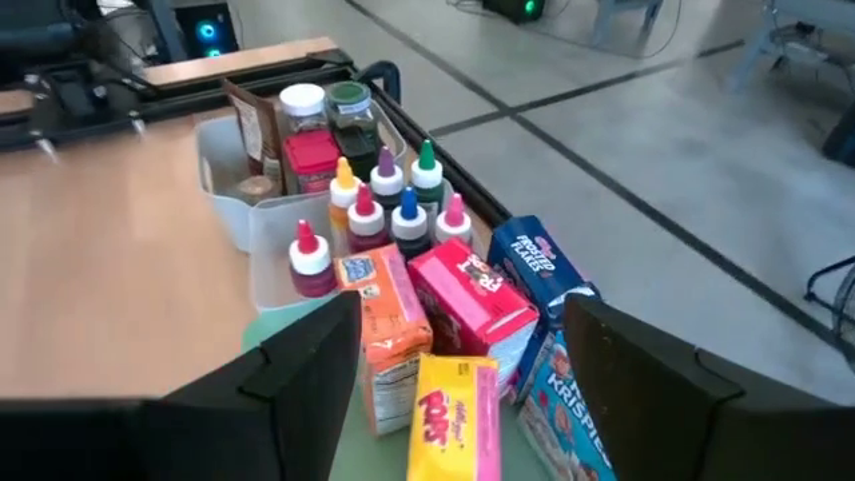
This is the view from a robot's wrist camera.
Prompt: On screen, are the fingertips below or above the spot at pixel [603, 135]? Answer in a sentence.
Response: In the picture, the fingertips are below the spot at pixel [603, 135].

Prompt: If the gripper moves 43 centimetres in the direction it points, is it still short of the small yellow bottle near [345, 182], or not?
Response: no

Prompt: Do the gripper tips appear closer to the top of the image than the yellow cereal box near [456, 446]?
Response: Yes.

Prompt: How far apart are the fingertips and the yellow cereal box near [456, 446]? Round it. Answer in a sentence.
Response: I'd put it at 11 centimetres.

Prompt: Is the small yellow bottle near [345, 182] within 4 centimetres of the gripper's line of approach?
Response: no

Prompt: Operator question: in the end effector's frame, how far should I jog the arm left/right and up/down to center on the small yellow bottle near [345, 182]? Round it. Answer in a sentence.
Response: It's 8 centimetres to the left and 3 centimetres down in the gripper's frame.

